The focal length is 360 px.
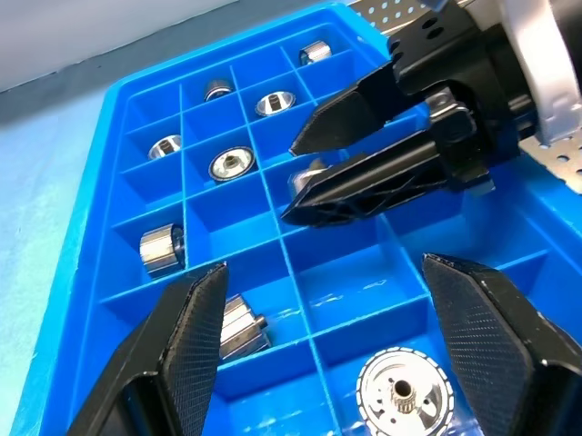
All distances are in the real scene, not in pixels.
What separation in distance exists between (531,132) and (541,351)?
3.84 inches

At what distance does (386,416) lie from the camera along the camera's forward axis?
13.7 centimetres

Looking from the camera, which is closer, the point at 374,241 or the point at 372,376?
the point at 372,376

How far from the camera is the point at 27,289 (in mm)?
274

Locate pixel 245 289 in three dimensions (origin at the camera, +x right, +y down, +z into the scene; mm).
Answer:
(-27, 40, 209)

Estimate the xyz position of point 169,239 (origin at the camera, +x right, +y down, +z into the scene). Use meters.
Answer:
(-0.069, 0.010, 0.201)

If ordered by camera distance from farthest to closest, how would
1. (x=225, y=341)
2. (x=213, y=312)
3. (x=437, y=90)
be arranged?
(x=225, y=341)
(x=437, y=90)
(x=213, y=312)

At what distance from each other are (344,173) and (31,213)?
32.7 cm

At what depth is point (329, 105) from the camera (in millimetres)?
192

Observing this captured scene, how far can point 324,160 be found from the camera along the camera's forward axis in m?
0.226

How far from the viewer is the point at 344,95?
186mm

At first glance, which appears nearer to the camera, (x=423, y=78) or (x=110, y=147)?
(x=423, y=78)

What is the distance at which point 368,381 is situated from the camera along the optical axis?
0.145m

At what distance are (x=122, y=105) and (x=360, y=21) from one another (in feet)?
0.688

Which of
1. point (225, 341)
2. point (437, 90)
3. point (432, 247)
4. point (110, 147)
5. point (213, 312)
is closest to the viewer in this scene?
point (213, 312)

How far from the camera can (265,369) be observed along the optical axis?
16.1 cm

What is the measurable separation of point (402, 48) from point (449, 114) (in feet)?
0.149

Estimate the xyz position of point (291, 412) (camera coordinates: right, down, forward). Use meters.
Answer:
(0.000, 0.090, 0.167)

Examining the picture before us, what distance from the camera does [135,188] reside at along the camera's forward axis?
0.266 m

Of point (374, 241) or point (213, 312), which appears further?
point (374, 241)

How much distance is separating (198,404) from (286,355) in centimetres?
8.4

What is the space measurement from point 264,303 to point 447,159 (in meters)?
0.125

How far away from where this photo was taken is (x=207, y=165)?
10.50 inches
